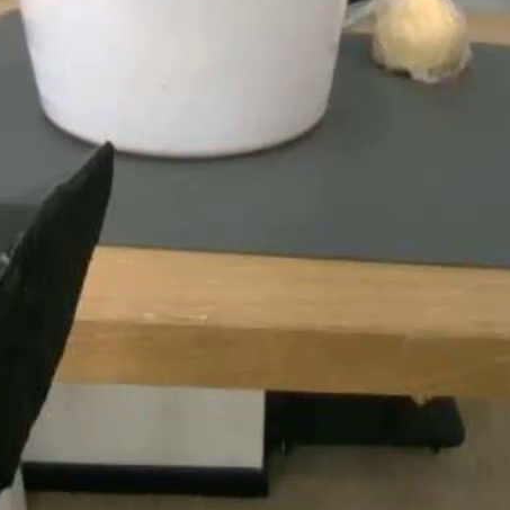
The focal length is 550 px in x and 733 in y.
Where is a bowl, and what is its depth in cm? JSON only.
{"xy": [182, 36], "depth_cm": 27.8}
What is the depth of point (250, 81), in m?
0.302
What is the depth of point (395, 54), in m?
0.463
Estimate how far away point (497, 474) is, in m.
1.203
